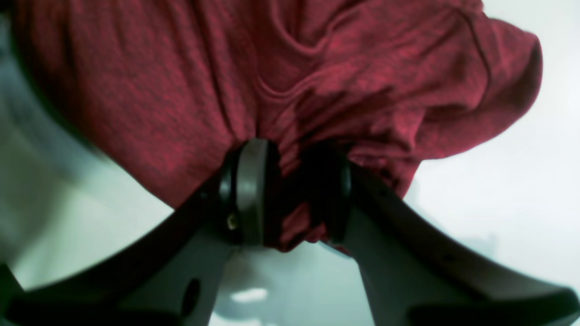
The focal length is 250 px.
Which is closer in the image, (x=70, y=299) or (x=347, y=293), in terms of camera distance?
(x=70, y=299)

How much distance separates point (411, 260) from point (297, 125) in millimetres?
63

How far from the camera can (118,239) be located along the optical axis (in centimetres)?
11.5

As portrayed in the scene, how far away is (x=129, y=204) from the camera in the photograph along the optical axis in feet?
0.371

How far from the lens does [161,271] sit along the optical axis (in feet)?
0.171

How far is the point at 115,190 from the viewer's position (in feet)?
0.368

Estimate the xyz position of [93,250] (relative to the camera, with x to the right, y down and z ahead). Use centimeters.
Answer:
(-9.3, 4.1, 11.5)

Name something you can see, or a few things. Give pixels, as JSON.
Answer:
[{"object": "T-shirt", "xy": [191, 86]}]

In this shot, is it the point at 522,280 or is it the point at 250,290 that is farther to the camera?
the point at 250,290

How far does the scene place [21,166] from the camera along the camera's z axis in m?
0.110

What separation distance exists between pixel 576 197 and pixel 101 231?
0.231 meters

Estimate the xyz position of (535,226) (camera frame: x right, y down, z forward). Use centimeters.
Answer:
(12.3, 3.2, 12.3)

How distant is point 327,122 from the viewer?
0.328ft

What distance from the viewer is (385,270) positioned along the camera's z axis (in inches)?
2.60

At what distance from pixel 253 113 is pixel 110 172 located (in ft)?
0.233

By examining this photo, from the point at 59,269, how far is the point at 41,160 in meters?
0.053

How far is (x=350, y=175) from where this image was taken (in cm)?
8.4
